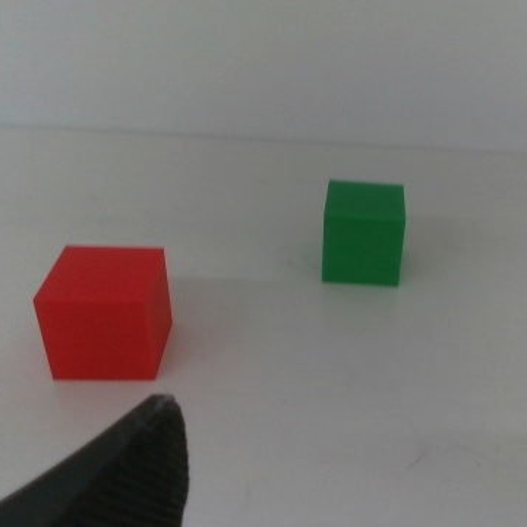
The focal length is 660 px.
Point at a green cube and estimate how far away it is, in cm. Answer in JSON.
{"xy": [365, 232], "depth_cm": 41.6}
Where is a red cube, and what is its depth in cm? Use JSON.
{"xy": [103, 311], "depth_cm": 32.0}
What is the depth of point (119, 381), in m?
0.342
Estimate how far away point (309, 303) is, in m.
0.417
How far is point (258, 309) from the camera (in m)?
0.406
